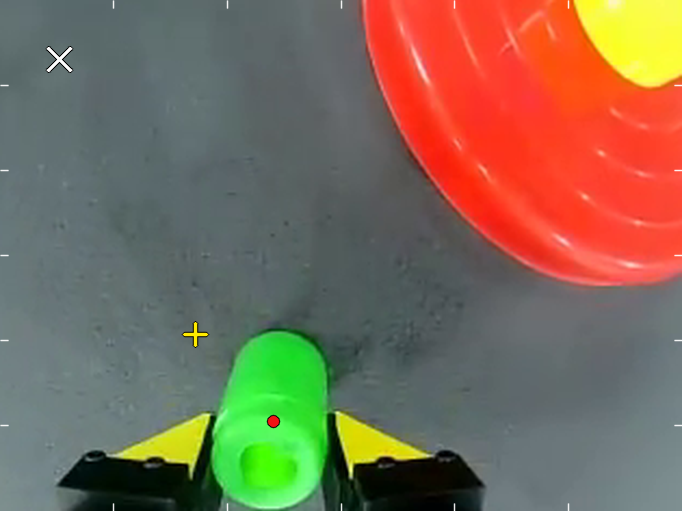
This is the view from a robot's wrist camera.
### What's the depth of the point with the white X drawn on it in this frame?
around 11.9 cm

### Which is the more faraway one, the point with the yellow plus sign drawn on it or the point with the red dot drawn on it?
the point with the yellow plus sign drawn on it

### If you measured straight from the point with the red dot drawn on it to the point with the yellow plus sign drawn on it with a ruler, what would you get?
around 5.6 cm

